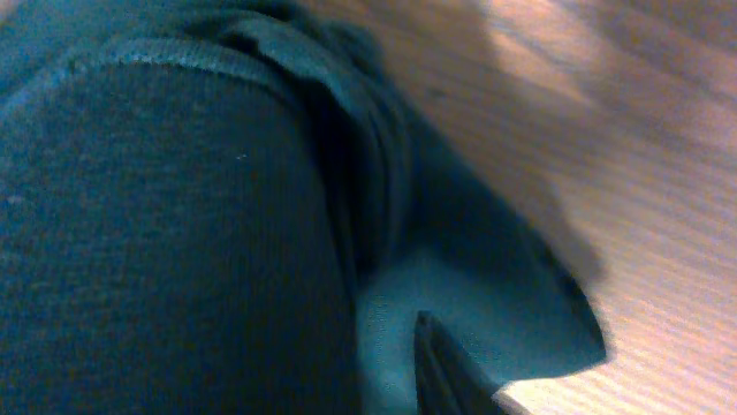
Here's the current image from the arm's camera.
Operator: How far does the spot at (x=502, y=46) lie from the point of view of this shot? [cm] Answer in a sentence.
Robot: That's 14.3 cm.
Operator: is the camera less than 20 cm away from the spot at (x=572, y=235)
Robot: yes
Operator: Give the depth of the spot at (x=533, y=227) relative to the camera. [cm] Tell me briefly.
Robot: 14.9 cm or so.
